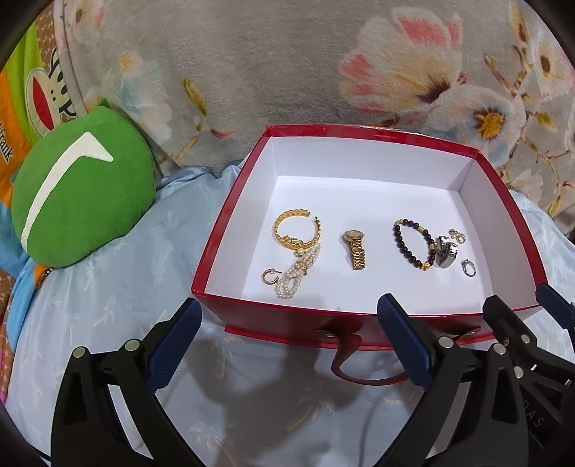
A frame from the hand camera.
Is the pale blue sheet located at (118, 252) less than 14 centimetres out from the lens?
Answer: no
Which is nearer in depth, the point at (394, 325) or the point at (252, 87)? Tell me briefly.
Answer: Should be the point at (394, 325).
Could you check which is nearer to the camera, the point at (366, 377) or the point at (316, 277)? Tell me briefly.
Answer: Should be the point at (366, 377).
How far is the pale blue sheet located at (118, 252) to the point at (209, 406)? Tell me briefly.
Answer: It's about 26.6 centimetres.
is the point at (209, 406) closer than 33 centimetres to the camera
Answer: yes
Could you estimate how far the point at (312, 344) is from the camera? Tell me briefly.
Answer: It's 18.6 centimetres away.
